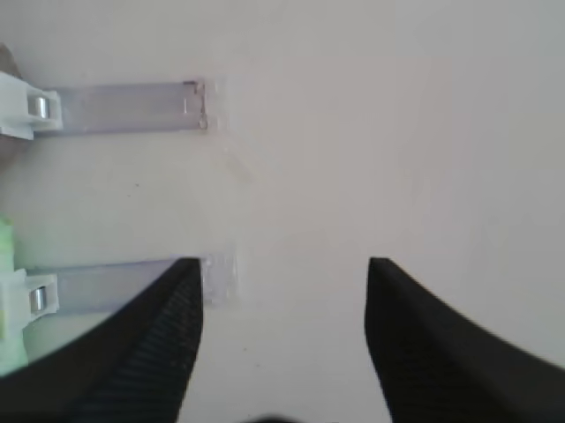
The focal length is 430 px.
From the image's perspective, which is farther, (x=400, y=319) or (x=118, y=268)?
(x=118, y=268)

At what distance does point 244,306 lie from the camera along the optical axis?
317mm

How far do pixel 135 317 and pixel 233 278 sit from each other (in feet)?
0.768

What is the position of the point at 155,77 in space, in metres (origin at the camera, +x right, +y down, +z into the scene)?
(-0.093, -0.087, 0.311)

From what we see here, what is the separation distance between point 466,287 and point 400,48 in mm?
185

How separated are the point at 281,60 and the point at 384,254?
0.163 m

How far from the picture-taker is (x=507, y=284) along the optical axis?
1.076ft

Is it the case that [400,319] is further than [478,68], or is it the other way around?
[478,68]

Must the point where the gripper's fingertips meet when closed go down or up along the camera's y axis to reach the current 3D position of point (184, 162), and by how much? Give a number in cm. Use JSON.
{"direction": "up", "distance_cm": 5.1}

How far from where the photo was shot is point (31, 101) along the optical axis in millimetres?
275

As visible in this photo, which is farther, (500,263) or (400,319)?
(500,263)

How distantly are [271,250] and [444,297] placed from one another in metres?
0.135

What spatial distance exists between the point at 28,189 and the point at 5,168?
0.022 metres

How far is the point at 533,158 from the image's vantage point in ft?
1.074

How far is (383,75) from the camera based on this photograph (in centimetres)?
32.0

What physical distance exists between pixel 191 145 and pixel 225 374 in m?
0.169

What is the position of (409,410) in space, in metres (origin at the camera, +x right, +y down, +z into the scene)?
(0.025, 0.043, 0.088)

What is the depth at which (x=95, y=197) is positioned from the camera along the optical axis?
311 mm

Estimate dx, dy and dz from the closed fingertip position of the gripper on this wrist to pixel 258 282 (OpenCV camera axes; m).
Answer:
(-0.019, 0.037, 0.195)

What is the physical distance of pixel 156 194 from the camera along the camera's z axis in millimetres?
313

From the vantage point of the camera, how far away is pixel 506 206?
1.073 feet

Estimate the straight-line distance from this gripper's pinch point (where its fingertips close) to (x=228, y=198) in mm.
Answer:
199

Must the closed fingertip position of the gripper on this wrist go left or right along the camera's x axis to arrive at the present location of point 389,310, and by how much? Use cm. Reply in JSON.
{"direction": "right", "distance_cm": 2.5}

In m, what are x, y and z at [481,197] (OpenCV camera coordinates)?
(0.148, 0.000, 0.326)

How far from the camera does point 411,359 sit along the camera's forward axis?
0.285ft
